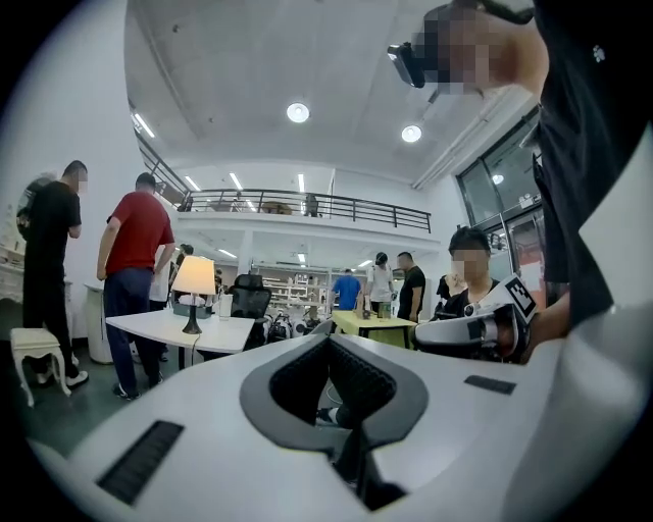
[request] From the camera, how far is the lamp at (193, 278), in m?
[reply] 0.56
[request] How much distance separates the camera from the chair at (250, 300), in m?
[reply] 1.58
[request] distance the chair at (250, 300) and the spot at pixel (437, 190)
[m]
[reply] 5.64
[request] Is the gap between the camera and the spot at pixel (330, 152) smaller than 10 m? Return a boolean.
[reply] true
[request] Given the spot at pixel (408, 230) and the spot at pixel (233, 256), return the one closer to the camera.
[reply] spot at pixel (408, 230)
